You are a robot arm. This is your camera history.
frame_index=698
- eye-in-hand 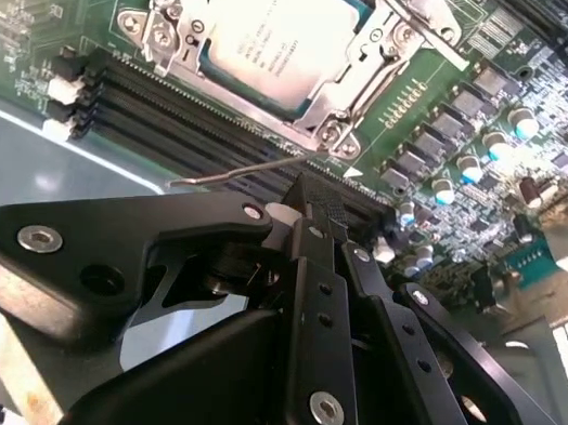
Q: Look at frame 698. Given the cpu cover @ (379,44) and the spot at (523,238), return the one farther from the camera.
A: The spot at (523,238)
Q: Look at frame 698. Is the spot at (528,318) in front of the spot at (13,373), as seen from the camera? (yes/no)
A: No
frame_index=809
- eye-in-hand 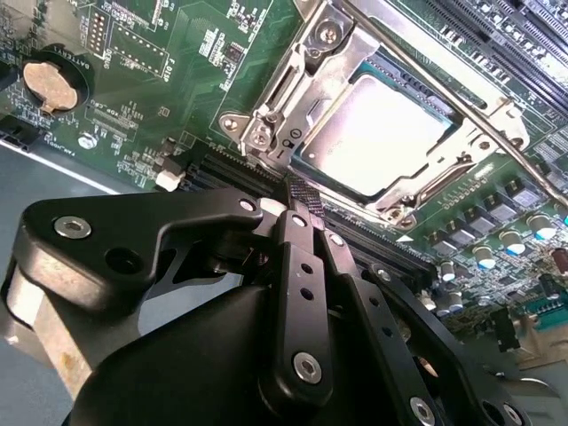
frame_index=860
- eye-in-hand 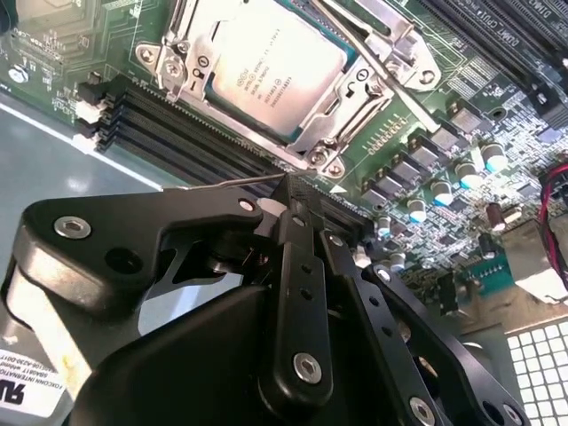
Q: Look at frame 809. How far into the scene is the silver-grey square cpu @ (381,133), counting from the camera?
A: 12.7cm
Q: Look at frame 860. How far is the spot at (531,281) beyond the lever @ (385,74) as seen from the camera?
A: 2.9cm
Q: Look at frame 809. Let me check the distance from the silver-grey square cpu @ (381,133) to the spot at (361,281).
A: 5.7cm
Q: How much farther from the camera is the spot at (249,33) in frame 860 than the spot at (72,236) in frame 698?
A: 4.6cm
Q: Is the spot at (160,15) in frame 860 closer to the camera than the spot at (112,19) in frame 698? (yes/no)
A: Yes
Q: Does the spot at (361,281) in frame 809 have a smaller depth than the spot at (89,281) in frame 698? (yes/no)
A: No
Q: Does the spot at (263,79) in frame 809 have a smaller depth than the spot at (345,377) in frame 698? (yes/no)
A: No
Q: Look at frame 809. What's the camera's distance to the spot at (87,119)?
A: 15.0cm
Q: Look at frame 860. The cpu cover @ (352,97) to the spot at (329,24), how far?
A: 2.7cm
